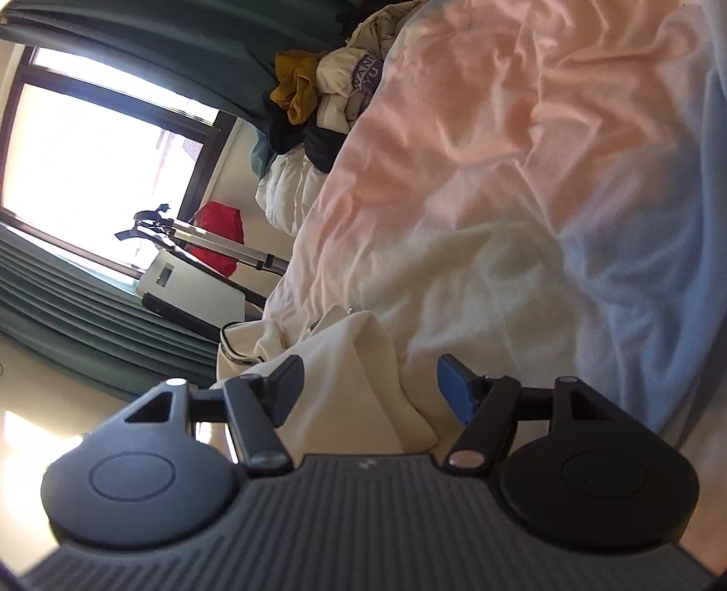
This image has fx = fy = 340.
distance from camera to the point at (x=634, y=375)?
9.9 centimetres.
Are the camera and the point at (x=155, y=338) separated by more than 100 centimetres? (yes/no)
Yes.
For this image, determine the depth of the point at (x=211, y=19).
93.6 centimetres.
